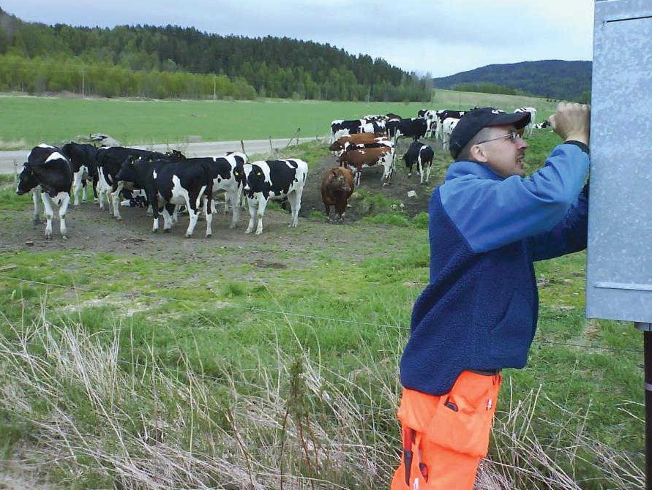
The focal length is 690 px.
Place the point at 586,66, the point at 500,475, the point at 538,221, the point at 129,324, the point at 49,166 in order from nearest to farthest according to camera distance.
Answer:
the point at 538,221 < the point at 500,475 < the point at 586,66 < the point at 129,324 < the point at 49,166

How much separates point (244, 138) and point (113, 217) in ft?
98.0

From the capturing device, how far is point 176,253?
1217cm

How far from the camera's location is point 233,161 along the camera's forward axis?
16991 millimetres

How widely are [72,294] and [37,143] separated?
966 inches

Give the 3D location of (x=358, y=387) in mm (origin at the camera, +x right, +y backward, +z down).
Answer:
(206, -4314, 889)

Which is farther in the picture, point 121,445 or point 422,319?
point 121,445

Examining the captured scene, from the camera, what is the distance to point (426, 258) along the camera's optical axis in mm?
10651

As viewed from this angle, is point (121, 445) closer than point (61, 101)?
Yes

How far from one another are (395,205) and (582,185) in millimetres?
17400

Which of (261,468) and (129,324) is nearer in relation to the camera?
(261,468)

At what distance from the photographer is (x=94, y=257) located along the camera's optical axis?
37.3ft

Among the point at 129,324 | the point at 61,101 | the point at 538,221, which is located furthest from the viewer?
the point at 61,101

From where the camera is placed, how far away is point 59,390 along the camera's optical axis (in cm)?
481

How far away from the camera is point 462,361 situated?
102 inches

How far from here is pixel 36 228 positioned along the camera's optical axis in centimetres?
1423

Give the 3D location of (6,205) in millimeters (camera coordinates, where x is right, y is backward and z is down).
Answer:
(-7814, -16959, -974)

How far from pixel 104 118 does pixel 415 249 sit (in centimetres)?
4453

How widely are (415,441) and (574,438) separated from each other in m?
1.74

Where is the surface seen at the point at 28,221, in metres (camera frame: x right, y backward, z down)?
(-6.42, -14.99, -0.50)

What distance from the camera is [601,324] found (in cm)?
649

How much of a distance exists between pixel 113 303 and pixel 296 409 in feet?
17.6

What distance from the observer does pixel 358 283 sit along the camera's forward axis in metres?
9.25
